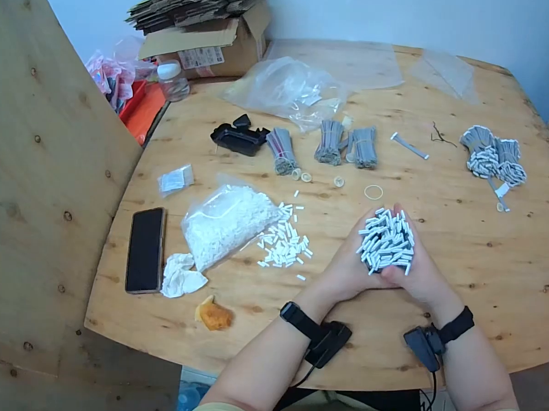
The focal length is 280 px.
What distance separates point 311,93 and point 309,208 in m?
0.276

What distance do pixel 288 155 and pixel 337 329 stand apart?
0.310 meters

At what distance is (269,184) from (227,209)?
0.104 meters

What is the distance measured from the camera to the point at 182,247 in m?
0.492

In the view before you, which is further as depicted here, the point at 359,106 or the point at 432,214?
the point at 359,106

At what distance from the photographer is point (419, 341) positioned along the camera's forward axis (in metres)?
0.303

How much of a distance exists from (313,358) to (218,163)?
406 millimetres

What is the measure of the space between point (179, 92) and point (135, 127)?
159 mm

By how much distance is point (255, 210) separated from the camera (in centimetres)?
45.8

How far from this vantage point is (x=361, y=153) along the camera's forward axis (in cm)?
48.9

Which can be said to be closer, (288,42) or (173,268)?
(173,268)

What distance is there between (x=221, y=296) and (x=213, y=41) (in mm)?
547

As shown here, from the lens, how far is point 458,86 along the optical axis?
2.016 ft

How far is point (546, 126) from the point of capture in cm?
51.5

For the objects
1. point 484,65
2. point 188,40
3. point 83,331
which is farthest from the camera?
point 484,65

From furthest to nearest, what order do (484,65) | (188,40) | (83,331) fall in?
(484,65), (188,40), (83,331)

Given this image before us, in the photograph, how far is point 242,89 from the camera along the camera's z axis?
2.176 feet

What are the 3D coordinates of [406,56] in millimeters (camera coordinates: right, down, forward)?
(397, -458, 704)

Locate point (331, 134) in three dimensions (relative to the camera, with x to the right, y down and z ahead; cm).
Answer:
(10.7, -13.6, 51.7)

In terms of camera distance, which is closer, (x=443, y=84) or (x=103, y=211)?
(x=103, y=211)

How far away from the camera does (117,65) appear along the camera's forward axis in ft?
2.126

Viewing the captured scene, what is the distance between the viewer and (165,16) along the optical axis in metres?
0.544

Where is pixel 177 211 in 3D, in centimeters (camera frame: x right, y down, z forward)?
(-19.1, 1.2, 53.0)
